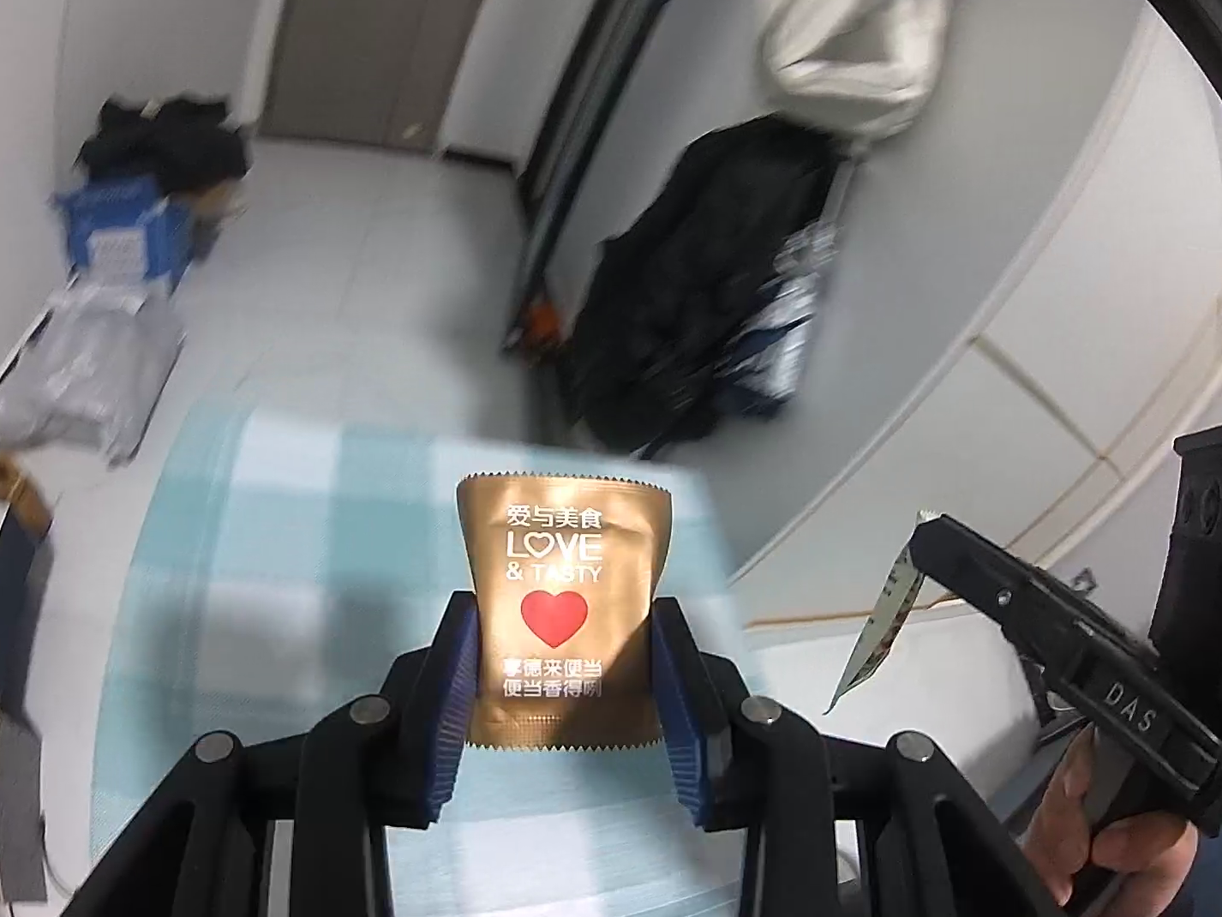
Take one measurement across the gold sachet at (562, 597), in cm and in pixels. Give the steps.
True size ~ 6.7 cm
Opposite edges: (561, 750), (564, 475)
Size in pixels = sqrt((564 - 561)**2 + (750 - 475)**2) = 275 px
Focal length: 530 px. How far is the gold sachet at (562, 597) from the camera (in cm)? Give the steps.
Distance = focal length * true size / size in pixels = 530 * 6.7 / 275 = 12.9 cm
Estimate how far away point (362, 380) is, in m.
1.019
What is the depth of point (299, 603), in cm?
29.1
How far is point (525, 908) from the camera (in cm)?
22.3
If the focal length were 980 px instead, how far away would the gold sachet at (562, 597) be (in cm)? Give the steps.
Distance = focal length * true size / size in pixels = 980 * 6.7 / 275 = 23.9 cm
